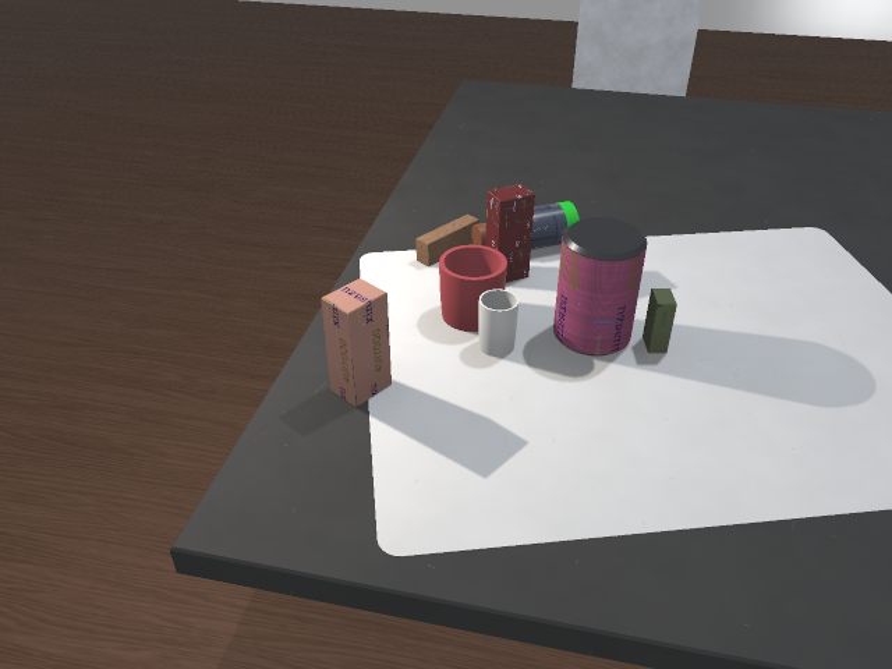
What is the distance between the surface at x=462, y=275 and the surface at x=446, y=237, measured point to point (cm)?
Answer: 8.6
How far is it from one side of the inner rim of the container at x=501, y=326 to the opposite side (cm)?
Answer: 3.3
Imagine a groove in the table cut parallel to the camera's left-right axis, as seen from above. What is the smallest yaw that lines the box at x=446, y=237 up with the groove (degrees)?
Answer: 45
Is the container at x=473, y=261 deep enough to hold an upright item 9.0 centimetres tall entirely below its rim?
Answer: No
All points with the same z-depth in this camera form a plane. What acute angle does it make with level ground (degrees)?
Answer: 54
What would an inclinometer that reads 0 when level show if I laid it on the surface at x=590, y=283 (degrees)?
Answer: 90
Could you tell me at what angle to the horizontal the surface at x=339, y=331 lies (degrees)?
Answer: 90
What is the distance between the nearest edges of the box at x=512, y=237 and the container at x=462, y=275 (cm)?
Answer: 2.7
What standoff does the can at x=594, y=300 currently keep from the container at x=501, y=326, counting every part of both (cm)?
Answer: 3.9
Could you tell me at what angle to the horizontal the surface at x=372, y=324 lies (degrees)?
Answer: 90
